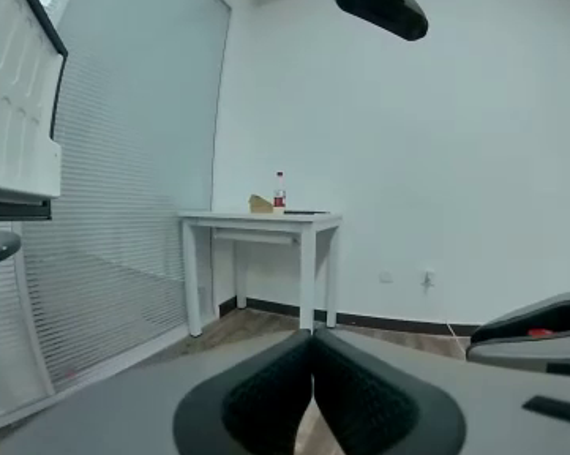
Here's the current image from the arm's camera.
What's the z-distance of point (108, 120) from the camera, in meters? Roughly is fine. 0.88 meters
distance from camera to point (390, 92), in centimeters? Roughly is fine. 125 centimeters
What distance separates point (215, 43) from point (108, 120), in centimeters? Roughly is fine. 97 centimeters
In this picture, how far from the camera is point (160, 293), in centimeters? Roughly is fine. 122 centimeters
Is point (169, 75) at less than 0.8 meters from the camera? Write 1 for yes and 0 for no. 0
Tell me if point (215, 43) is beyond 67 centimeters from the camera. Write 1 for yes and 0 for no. 1
